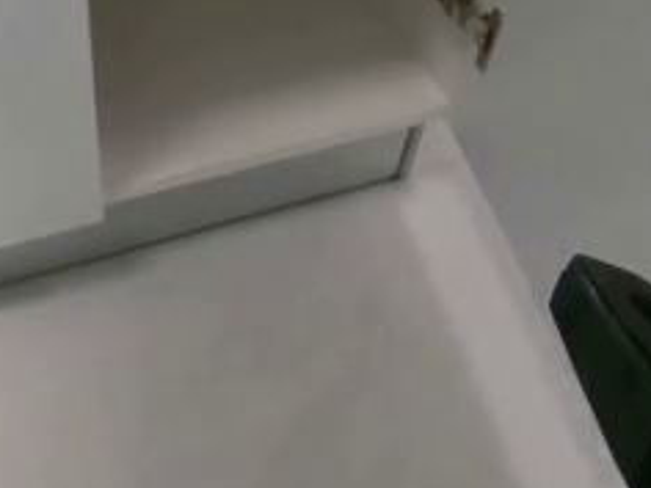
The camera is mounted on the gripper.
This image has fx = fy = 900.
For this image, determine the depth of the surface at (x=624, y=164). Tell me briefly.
Somewhere near 0.803 m.

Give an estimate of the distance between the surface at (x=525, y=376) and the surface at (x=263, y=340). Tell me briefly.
Straight line: 0.246 m.

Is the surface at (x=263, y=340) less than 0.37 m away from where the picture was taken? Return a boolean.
false

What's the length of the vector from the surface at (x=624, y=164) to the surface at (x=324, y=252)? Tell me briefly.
Approximately 0.299 m.

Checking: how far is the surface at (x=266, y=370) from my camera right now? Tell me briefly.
Looks like 0.845 m.

